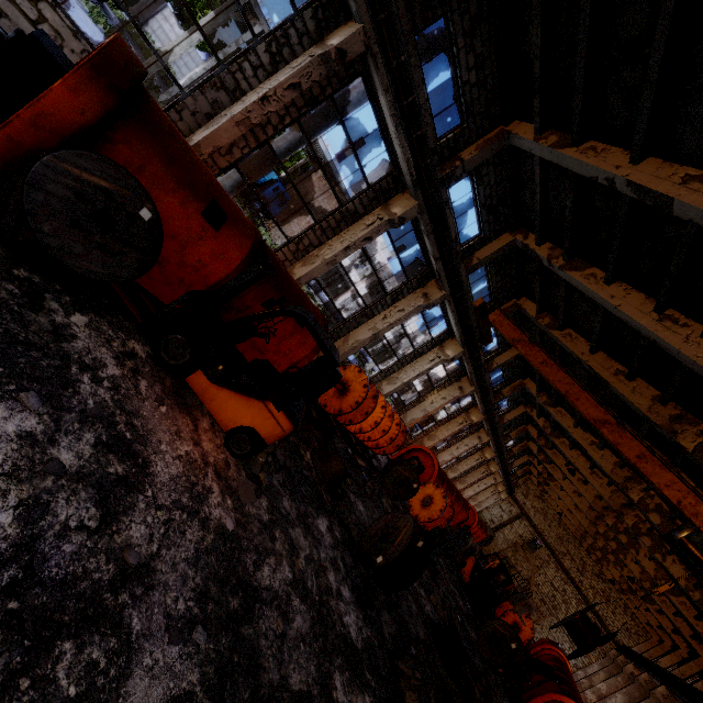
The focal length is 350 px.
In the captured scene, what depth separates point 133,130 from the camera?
16.2 ft

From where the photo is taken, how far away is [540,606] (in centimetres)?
3850

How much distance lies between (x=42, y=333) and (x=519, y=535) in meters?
50.7

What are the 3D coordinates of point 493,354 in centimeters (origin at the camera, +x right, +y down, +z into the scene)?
(860, 17, 2125)

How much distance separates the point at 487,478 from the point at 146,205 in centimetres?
4166

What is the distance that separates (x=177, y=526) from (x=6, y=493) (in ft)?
5.60

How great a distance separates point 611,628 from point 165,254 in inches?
2017

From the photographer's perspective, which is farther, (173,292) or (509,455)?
(509,455)

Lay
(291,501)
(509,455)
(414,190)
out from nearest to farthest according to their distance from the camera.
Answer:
(291,501), (414,190), (509,455)

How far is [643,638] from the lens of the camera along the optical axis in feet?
113

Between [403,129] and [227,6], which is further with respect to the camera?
[227,6]

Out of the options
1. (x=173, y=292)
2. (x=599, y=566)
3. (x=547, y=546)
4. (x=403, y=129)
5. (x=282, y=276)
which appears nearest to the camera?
(x=173, y=292)

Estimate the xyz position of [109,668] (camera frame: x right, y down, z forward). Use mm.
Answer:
(-1888, 2470, 2740)

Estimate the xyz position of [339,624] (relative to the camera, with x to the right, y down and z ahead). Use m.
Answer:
(-0.20, 4.64, 5.98)

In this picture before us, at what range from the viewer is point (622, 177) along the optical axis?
8.44m

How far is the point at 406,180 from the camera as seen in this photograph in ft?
35.7

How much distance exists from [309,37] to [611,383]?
15645 mm

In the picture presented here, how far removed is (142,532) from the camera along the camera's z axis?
3.59 metres

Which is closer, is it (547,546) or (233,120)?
(233,120)

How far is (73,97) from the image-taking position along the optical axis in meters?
4.25

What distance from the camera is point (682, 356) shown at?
996cm

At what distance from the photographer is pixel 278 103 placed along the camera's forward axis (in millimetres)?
8188

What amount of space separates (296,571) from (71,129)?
22.7 feet
